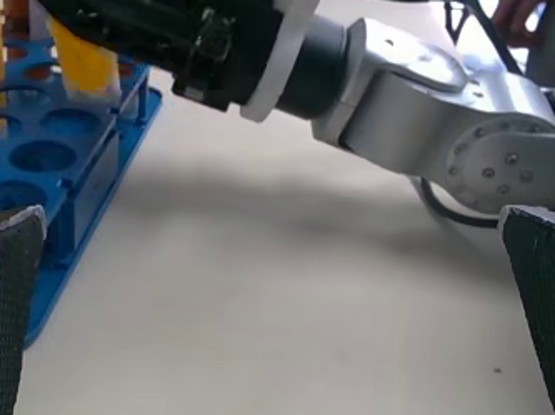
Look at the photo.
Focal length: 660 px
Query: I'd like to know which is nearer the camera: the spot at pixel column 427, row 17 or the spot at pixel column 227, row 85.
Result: the spot at pixel column 227, row 85
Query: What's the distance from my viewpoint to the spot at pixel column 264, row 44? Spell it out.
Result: twenty-eight centimetres
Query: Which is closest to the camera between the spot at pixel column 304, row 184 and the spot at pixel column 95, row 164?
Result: the spot at pixel column 95, row 164
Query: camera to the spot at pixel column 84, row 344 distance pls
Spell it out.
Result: twenty-four centimetres
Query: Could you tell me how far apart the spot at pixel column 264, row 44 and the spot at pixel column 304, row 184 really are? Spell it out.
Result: ten centimetres
